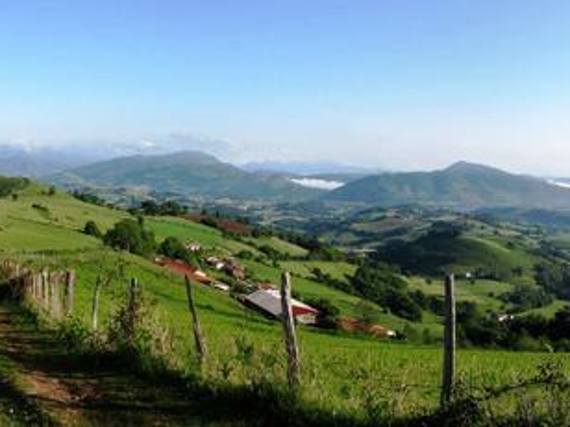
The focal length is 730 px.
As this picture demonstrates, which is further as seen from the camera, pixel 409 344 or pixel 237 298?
pixel 237 298

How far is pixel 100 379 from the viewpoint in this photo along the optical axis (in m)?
14.5

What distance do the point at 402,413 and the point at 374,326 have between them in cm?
6110

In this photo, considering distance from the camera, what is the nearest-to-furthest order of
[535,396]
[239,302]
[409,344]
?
[535,396]
[409,344]
[239,302]

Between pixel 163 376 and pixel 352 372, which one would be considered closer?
pixel 163 376

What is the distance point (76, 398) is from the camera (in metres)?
13.1

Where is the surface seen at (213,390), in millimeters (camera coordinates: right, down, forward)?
(-1144, 2945, 12406)

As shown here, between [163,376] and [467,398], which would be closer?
[467,398]

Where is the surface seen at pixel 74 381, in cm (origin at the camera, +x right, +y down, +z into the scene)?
(-387, 316, 1449)

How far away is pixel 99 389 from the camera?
13.7 metres

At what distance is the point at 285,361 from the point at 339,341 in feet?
105

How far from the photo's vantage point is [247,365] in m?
12.8

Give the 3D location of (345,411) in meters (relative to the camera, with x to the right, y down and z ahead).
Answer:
(0.86, 2.81, 10.31)

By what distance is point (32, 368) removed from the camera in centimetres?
1581

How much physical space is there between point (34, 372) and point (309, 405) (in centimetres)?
706

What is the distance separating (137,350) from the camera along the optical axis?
1541 cm

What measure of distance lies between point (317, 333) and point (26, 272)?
73.5 feet

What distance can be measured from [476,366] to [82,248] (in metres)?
59.9

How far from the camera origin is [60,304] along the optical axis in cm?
2681

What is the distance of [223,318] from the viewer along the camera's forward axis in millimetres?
44572

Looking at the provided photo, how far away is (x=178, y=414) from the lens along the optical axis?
11562 millimetres

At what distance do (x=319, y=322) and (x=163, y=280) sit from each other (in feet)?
51.9

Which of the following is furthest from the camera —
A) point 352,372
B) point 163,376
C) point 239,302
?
point 239,302
